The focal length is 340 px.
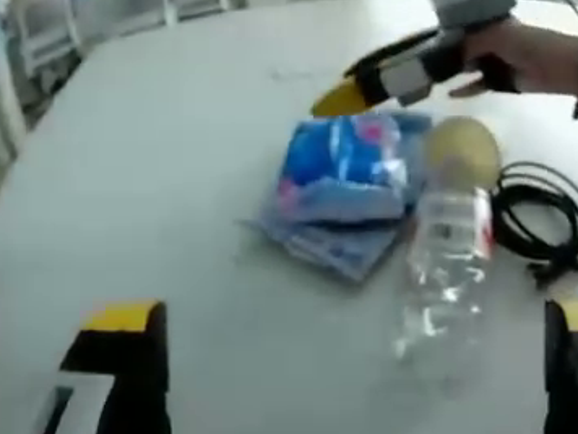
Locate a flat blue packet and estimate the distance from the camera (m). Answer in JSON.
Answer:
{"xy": [328, 246], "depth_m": 0.243}

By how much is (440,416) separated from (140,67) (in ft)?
2.379

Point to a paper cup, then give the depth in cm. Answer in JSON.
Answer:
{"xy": [465, 151], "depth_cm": 23.7}

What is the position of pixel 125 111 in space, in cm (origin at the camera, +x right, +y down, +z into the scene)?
(-25.8, -14.8, 47.4)

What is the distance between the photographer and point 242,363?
20.5 centimetres

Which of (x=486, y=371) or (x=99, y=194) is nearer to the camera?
(x=486, y=371)

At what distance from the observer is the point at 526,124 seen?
0.351 metres

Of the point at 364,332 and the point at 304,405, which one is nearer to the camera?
the point at 304,405

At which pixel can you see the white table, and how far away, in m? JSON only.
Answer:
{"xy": [145, 151], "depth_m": 0.386}

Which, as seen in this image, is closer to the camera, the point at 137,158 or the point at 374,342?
the point at 374,342

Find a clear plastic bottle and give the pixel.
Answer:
(447, 275)

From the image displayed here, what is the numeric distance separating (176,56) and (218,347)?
618 millimetres

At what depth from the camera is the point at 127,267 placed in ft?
0.872

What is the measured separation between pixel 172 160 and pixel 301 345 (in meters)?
0.252

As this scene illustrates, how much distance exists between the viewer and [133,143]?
40.1 cm

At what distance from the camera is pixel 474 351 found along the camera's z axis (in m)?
0.185

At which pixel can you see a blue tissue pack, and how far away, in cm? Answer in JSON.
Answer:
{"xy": [343, 160], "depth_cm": 27.3}

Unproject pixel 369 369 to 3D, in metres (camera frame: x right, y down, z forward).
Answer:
(0.044, 0.094, 0.191)

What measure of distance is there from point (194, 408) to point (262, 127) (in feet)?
1.011

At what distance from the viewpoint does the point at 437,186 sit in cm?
22.8

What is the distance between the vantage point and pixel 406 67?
8.60 inches

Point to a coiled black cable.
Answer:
(543, 217)

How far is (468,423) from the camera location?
154 mm
